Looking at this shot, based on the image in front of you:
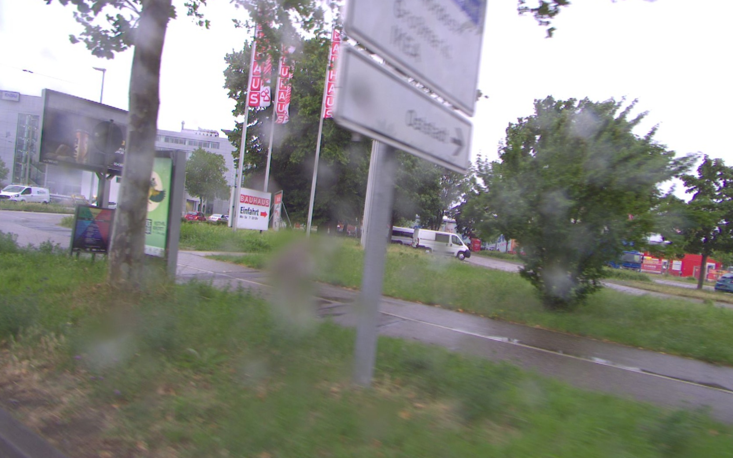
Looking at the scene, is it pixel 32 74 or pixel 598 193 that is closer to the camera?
pixel 598 193

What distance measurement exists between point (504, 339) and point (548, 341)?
836mm

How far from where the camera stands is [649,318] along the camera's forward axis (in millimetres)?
10018

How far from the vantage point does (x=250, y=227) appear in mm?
22971

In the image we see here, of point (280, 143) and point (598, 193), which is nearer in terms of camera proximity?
point (598, 193)

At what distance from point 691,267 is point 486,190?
7033 centimetres

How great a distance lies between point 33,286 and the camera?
5.70m

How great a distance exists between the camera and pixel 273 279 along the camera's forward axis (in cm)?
1091

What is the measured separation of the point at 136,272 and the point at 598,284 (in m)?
9.30

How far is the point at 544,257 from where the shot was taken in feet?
33.8

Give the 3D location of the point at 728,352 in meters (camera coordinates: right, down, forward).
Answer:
(5.89, 1.94, 6.81)

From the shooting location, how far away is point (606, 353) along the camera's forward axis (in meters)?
6.77

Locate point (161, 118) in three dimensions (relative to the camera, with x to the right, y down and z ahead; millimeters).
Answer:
(-2512, -1304, 5495)

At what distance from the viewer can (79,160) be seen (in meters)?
18.9

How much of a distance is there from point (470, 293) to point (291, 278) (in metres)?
4.87

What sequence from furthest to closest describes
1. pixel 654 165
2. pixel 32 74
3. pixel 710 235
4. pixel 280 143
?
pixel 280 143
pixel 710 235
pixel 32 74
pixel 654 165

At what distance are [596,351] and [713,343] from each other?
2868 mm

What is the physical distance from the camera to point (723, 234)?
77.9 feet

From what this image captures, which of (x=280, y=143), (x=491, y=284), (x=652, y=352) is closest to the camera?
(x=652, y=352)

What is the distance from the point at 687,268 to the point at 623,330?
229ft

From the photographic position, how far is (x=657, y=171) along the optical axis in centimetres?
776

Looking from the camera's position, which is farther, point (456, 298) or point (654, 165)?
point (456, 298)

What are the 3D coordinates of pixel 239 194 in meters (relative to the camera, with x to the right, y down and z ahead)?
(-6.03, -1.55, 21.04)
